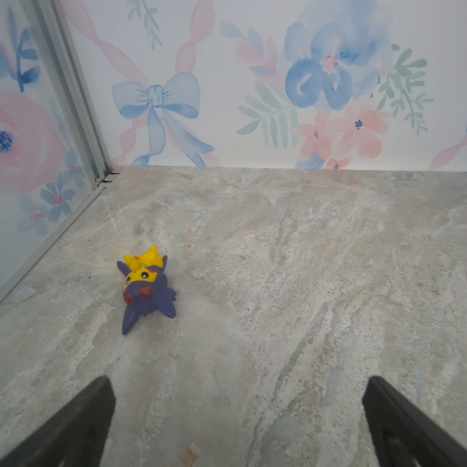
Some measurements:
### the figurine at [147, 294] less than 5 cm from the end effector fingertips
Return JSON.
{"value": false}

